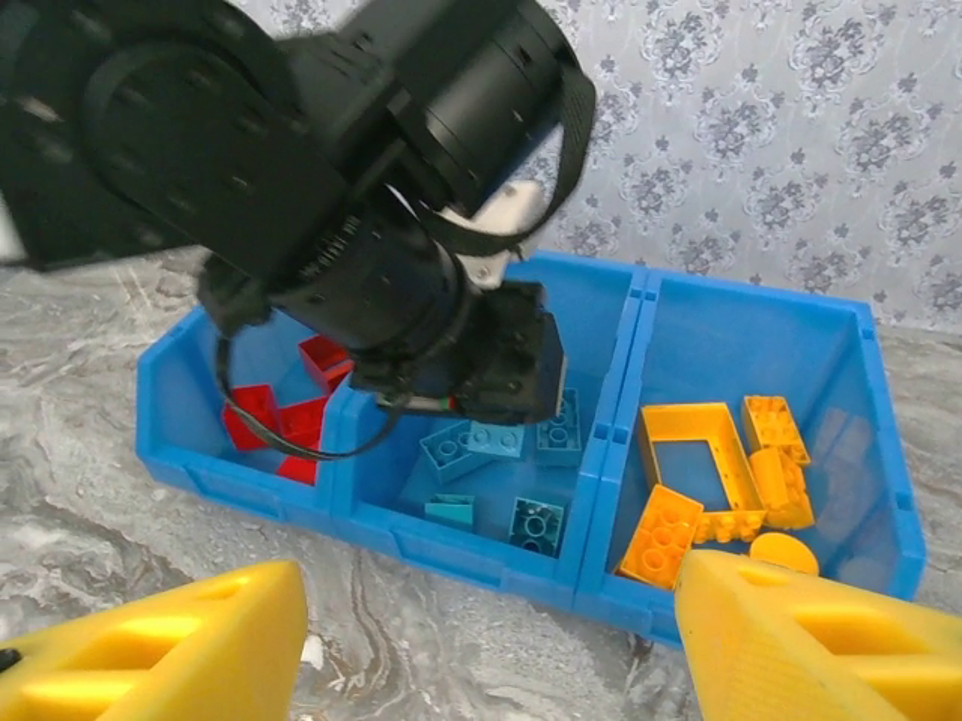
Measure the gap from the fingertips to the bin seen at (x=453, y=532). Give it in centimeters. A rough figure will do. Around 26 cm
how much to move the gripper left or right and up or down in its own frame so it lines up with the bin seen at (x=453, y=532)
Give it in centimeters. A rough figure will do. 2 cm to the left; 17 cm down
